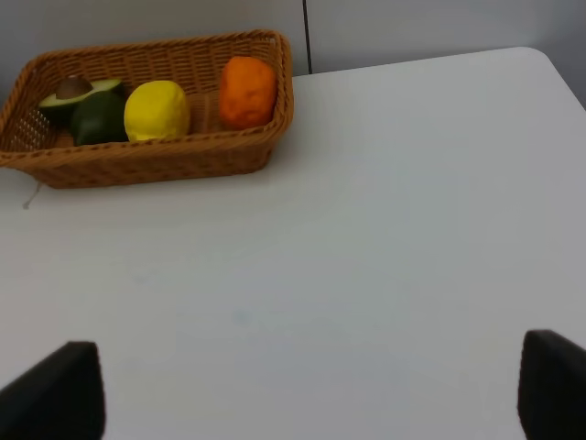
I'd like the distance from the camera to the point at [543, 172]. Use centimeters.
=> It's roughly 51.9 cm from the lens.
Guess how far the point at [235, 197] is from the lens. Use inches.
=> Approximately 21.4 in.
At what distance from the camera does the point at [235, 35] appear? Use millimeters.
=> I'd estimate 621 mm.
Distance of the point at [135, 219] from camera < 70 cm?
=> yes
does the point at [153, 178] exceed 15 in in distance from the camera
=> yes
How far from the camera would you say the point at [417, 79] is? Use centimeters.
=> 64.7 cm or so.
